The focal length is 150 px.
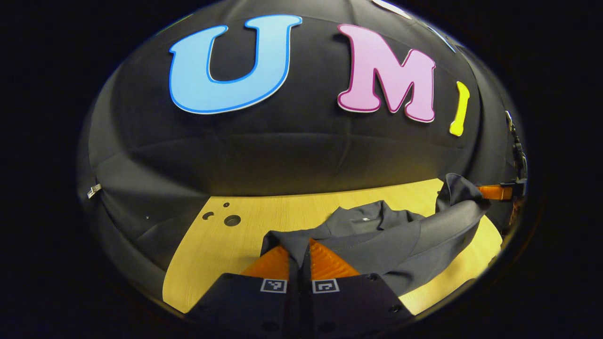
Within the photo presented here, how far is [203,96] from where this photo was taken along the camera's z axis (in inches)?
9.59

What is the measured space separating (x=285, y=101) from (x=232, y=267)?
442 mm

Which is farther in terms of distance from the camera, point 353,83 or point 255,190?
point 255,190

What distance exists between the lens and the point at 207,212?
42.9cm

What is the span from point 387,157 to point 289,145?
1.034 ft

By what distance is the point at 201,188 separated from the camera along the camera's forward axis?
448mm

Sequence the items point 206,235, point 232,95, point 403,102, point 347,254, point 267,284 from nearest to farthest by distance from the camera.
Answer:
point 267,284 < point 347,254 < point 232,95 < point 403,102 < point 206,235

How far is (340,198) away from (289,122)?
32.9 centimetres

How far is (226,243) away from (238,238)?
39 mm

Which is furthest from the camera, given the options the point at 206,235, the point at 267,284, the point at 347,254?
the point at 206,235

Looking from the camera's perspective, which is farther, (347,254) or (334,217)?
(334,217)

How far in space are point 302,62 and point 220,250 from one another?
540 millimetres

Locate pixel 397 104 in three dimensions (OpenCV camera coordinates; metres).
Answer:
(0.261, -0.207, 0.305)

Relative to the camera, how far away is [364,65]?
0.798 feet

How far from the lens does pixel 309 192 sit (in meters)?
0.516

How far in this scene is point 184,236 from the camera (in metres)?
0.313

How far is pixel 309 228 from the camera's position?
15.29 inches

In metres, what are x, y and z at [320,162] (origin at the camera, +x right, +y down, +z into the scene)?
(0.054, -0.030, 0.421)

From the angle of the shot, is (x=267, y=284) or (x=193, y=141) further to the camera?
(x=193, y=141)

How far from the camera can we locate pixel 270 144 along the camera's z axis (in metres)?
0.362

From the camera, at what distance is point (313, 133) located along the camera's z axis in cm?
35.5

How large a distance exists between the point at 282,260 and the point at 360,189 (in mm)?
499

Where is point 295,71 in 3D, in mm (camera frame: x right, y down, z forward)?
(-11, -244, 256)
